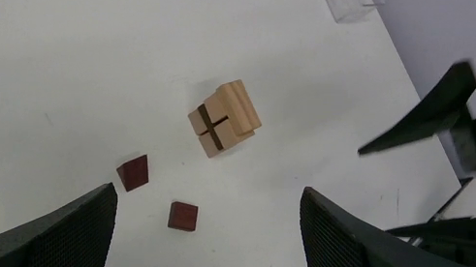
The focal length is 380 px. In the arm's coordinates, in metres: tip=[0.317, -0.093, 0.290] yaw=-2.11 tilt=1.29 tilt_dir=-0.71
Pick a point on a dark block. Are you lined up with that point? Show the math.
Dark block: pixel (184, 214)
Going straight down, the gripper lands at: (73, 247)
Offset right in the picture ≈ 0.115 m
Offset up in the picture ≈ 0.043 m
Picture right, in the arm's axes = (cos(yaw), sin(yaw)) = (cos(-2.11), sin(-2.11)) = (-0.513, -0.858)
Picture up, in the arm's axes = (-sin(yaw), cos(yaw)) = (0.858, -0.513)
Move = offset right · picture right + offset up · picture up = 0.115 · (-0.513, -0.858) + 0.043 · (0.858, -0.513) = (-0.022, -0.121) m
Target = tip + move = (0.317, -0.093) + (-0.022, -0.121) = (0.295, -0.214) m
Length of the move = √((-0.022)² + (-0.121)²) = 0.123 m
Lined up (within 0.02 m)? 0.123 ≥ 0.02, so no
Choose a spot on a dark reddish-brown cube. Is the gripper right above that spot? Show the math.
Dark reddish-brown cube: pixel (135, 170)
Going straight down, the gripper lands at: (73, 247)
Offset right in the picture ≈ 0.051 m
Offset up in the picture ≈ 0.084 m
Picture right, in the arm's axes = (cos(yaw), sin(yaw)) = (cos(-2.11), sin(-2.11)) = (-0.513, -0.858)
Picture up, in the arm's axes = (-sin(yaw), cos(yaw)) = (0.858, -0.513)
Move = offset right · picture right + offset up · picture up = 0.051 · (-0.513, -0.858) + 0.084 · (0.858, -0.513) = (0.046, -0.087) m
Target = tip + move = (0.317, -0.093) + (0.046, -0.087) = (0.363, -0.180) m
Length of the move = √(0.046² + (-0.087)²) = 0.098 m
Lined up (within 0.02 m)? 0.098 ≥ 0.02, so no
